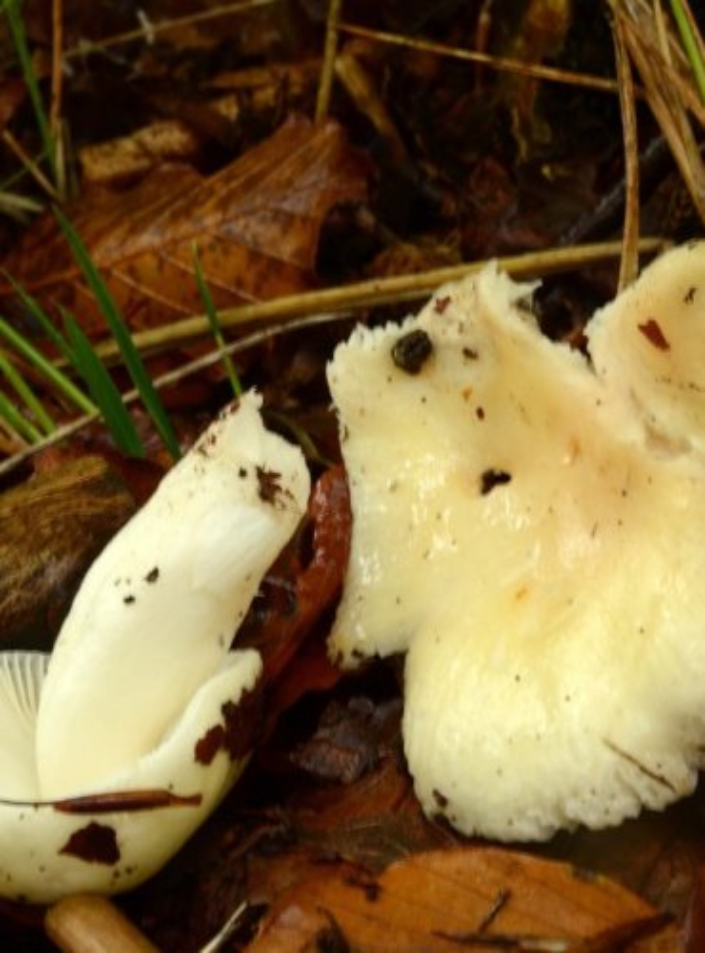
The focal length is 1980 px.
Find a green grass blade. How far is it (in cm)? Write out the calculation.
Position in the image: (120, 338)
Edges: (58, 208), (178, 458)
Size in pixels = √((178 − 58)² + (458 − 208)²) = 277 px
Real size ≈ 4.4 cm
Depth = focal length × real size / size in pixels = 1980 × 4.4 / 277 = 31.5 cm
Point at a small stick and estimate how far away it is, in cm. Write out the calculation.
Position in the image: (382, 290)
Edges: (96, 347), (662, 239)
Size in pixels = √((662 − 96)² + (347 − 239)²) = 576 px
Real size ≈ 9.7 cm
Depth = focal length × real size / size in pixels = 1980 × 9.7 / 576 = 33.3 cm
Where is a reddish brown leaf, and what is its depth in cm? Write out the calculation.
Position in the image: (302, 597)
Edges: (265, 732), (338, 467)
Size in pixels = √((338 − 265)² + (732 − 467)²) = 275 px
Real size ≈ 3.9 cm
Depth = focal length × real size / size in pixels = 1980 × 3.9 / 275 = 28.1 cm
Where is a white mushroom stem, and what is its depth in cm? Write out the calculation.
Position in the image: (166, 601)
Edges: (44, 795), (269, 433)
Size in pixels = √((269 − 44)² + (795 − 433)²) = 426 px
Real size ≈ 5.7 cm
Depth = focal length × real size / size in pixels = 1980 × 5.7 / 426 = 26.5 cm
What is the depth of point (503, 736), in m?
0.255
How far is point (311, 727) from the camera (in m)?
0.281
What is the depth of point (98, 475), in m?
0.294
